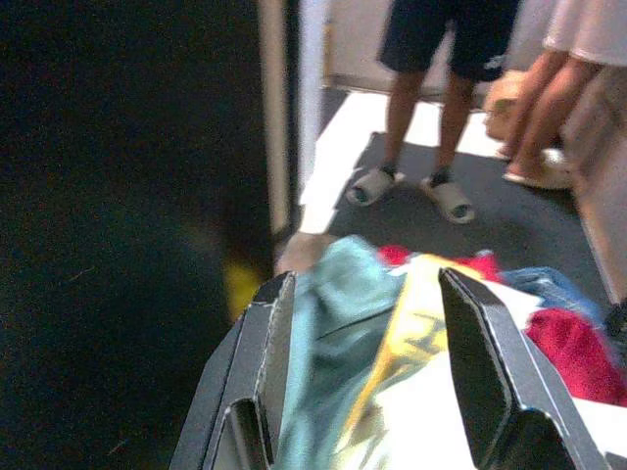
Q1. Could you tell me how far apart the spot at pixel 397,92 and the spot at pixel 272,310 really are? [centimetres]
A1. Roughly 127.0 centimetres

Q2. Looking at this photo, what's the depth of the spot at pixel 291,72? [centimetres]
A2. Roughly 96.6 centimetres

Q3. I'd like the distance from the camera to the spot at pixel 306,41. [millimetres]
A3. Roughly 964 millimetres

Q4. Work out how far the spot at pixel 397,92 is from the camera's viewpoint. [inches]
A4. Roughly 48.8 inches

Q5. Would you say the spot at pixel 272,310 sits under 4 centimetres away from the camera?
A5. No

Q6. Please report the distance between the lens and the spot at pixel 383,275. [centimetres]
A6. Roughly 23.7 centimetres

